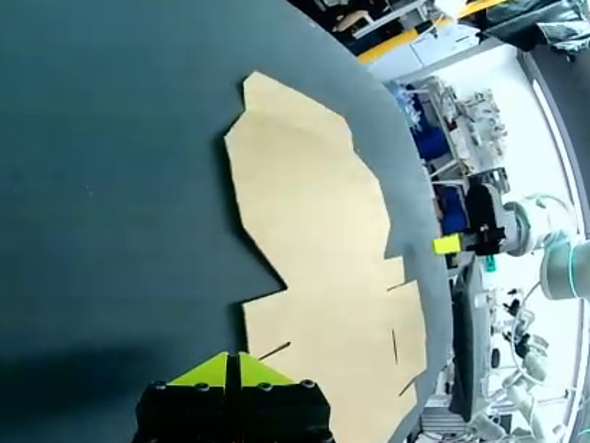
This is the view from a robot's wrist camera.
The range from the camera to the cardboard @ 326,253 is twenty-six centimetres.
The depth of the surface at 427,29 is eighty-six centimetres.
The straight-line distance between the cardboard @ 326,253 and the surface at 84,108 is twenty-one centimetres.
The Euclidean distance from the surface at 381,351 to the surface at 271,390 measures twenty-six centimetres.
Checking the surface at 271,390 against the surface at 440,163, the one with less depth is the surface at 271,390.
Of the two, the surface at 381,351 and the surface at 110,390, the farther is the surface at 381,351.
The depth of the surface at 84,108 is twelve centimetres.
